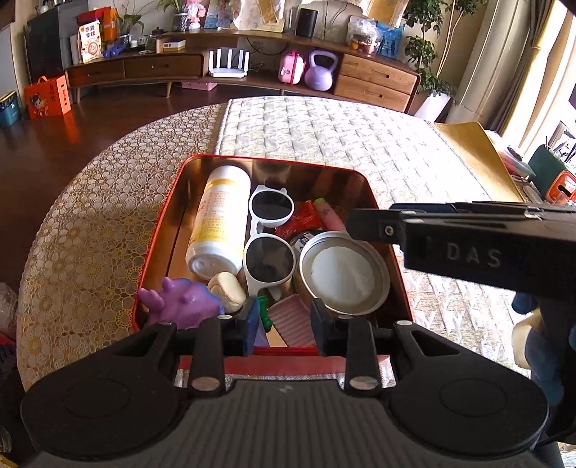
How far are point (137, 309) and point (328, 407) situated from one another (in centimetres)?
13.1

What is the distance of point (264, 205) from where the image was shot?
0.833 feet

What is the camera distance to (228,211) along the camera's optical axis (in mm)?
216

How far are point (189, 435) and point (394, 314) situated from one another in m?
0.172

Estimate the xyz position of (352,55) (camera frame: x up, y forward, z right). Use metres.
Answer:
(1.082, 1.276, 0.397)

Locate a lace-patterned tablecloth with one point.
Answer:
[83, 230]

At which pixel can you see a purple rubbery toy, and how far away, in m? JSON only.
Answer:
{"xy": [182, 301], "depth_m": 0.145}

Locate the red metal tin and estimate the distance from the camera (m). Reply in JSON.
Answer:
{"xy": [158, 230], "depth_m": 0.181}

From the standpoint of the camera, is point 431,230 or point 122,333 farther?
point 122,333

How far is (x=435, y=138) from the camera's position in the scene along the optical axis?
54.1cm

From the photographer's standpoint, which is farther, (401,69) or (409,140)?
(401,69)

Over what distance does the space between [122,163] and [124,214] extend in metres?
0.107

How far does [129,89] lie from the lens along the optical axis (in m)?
1.569

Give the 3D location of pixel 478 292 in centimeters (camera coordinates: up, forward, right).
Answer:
(-6.3, 26.3, 23.7)

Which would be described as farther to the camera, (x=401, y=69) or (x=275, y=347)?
(x=401, y=69)

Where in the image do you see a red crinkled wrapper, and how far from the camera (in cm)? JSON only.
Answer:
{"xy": [301, 221], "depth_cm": 25.2}

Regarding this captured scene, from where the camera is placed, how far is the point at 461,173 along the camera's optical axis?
45.4 cm

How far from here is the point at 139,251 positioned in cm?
23.8

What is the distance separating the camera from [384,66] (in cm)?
130.3

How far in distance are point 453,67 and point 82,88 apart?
2.732m

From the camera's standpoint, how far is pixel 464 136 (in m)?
0.582

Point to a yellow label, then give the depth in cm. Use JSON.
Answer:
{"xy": [221, 223], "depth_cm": 20.6}

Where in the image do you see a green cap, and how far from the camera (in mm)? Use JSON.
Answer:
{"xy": [319, 201], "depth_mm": 282}
